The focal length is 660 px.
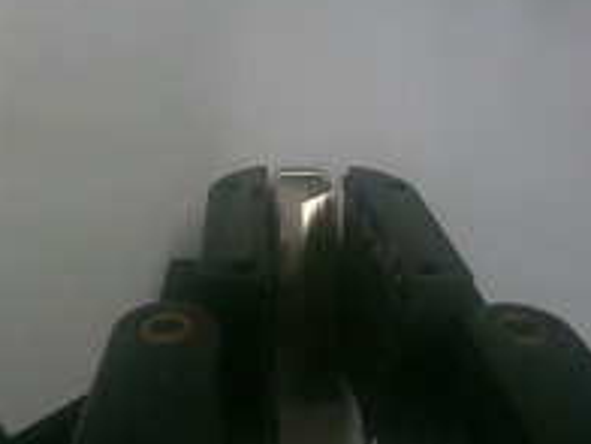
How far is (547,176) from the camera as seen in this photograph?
0.395ft

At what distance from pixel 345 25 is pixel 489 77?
0.029m

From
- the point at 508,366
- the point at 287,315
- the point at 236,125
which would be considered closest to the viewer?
the point at 508,366

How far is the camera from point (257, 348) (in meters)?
0.077

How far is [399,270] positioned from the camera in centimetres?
7.7

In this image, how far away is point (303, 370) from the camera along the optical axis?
0.305ft

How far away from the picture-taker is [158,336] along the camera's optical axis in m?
0.070

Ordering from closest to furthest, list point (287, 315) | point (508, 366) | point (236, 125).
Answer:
point (508, 366) < point (287, 315) < point (236, 125)

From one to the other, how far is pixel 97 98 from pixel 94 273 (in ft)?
0.106

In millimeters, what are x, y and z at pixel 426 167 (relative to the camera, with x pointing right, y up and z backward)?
(23, 10, -119)

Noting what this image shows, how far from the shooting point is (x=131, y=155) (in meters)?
0.115

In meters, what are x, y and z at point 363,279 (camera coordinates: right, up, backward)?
(0.009, -0.007, -0.086)

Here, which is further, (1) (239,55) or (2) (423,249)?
(1) (239,55)

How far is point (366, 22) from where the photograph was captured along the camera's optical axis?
0.125 metres

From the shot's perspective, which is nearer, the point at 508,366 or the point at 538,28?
the point at 508,366

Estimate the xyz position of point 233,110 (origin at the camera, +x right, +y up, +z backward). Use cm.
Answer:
(-1.1, 2.0, -11.8)

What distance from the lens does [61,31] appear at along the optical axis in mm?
119

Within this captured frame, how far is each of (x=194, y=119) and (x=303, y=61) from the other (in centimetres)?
2.3

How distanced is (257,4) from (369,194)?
0.053 meters

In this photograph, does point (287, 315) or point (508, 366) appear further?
point (287, 315)

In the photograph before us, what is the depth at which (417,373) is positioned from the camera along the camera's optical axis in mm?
78

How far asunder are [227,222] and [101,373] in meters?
0.029
